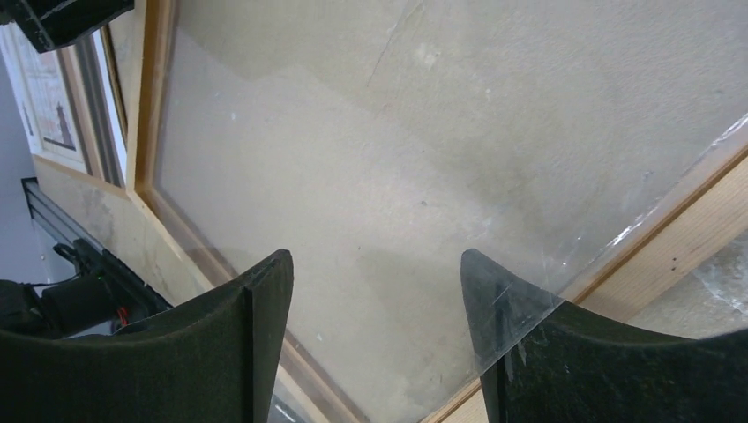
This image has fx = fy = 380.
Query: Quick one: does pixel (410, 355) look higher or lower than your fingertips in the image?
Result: lower
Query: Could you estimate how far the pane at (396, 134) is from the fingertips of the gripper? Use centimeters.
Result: 7.0
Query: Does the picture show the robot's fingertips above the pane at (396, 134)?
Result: no
